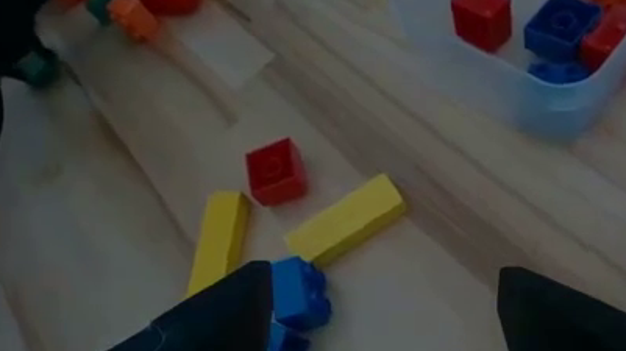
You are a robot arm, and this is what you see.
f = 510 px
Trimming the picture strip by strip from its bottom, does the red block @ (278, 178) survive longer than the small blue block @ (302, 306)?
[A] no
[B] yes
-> [B]
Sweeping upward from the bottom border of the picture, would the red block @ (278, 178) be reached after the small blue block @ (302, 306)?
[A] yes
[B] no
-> [A]
